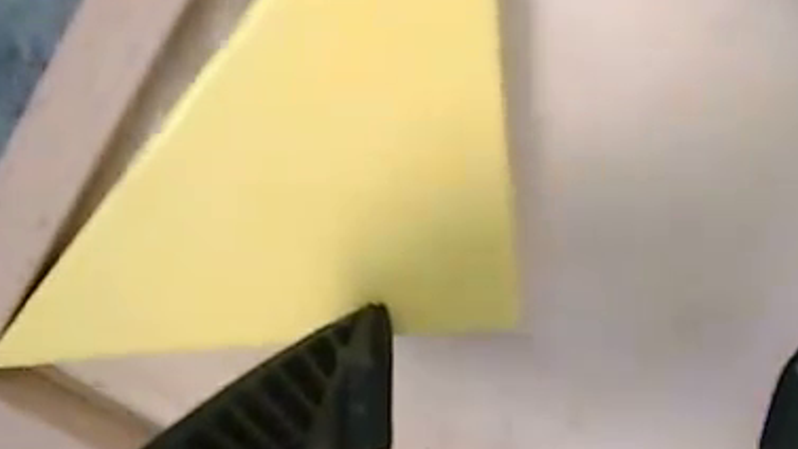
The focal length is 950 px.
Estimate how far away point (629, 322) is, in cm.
13.1
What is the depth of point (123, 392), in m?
0.136
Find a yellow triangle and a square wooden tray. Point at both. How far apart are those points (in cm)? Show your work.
Yellow triangle: pixel (327, 174), depth ≈ 11.4 cm
Square wooden tray: pixel (792, 119), depth ≈ 12.0 cm
Offset in the image plane ≈ 5.8 cm
Depth offset = 12.0 − 11.4 = 0.6 cm
Distance = √(offset in the image plane² + depth offset²) = √(5.8² + 0.6²) = 5.8 cm
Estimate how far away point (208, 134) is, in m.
0.112
